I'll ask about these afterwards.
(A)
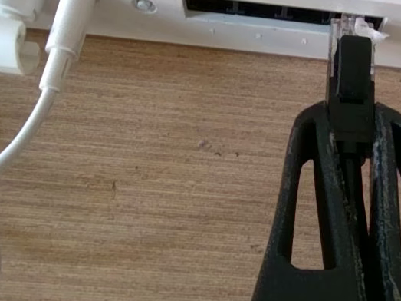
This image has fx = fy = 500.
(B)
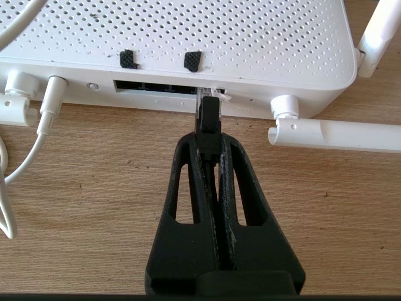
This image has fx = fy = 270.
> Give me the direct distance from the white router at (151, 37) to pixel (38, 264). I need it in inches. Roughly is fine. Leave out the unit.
5
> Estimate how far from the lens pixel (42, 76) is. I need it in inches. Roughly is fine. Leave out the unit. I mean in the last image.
5
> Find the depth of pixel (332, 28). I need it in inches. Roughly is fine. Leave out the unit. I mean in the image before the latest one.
5
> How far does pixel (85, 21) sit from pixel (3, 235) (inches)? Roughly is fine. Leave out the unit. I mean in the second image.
4
